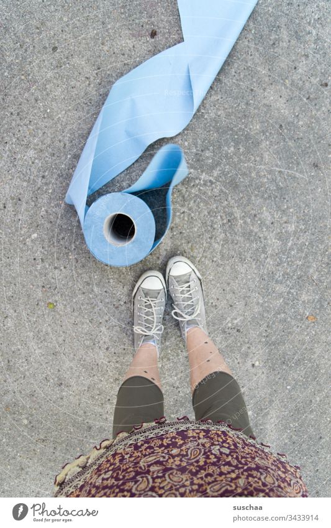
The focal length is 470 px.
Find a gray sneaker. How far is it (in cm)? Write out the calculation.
Position in the image: (185, 294)
Edges: (177, 257), (185, 341)
Size in the image = √((185 − 177)² + (341 − 257)²) = 84 px
Actual size ≈ 23.4 cm
Distance from the camera = focal length × actual size / size in the image = 470 × 23.4 / 84 = 130.9 cm
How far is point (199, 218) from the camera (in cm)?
128.4
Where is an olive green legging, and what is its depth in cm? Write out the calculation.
Position in the image: (204, 403)
Edges: (116, 404), (244, 402)
Size in the image = √((244 − 116)² + (404 − 402)²) = 128 px
Actual size ≈ 31.1 cm
Distance from the camera = focal length × actual size / size in the image = 470 × 31.1 / 128 = 114.2 cm
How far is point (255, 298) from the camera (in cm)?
132.7
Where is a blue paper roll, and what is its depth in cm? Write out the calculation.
Position in the image: (131, 214)
Edges: (98, 259), (181, 150)
Size in the image = √((181 − 98)² + (259 − 150)²) = 137 px
Actual size ≈ 32.3 cm
Distance from the camera = focal length × actual size / size in the image = 470 × 32.3 / 137 = 110.8 cm
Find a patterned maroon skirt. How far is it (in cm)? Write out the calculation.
Position in the image: (181, 466)
Edges: (62, 469), (295, 466)
Size in the image = √((295 − 62)² + (469 − 466)²) = 233 px
Actual size ≈ 47.3 cm
Distance from the camera = focal length × actual size / size in the image = 470 × 47.3 / 233 = 95.4 cm
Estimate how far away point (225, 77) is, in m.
1.253
